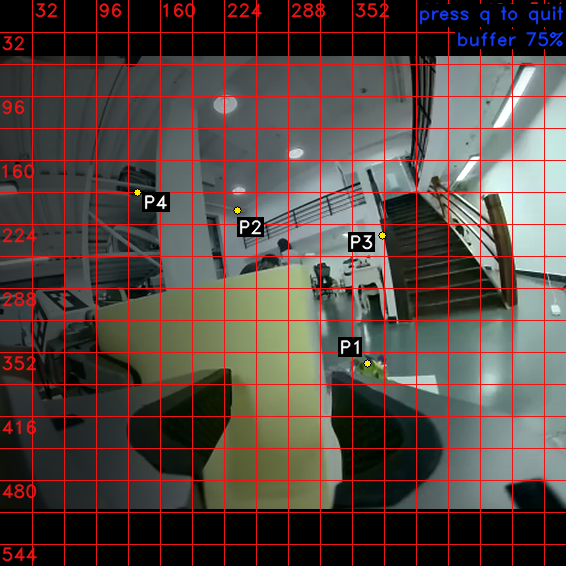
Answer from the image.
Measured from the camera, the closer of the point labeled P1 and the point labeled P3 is the point labeled P1.
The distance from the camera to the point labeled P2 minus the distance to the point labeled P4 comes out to 7.18 meters.
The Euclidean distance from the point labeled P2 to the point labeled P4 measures 7.79 meters.
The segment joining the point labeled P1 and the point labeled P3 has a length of 2.17 meters.
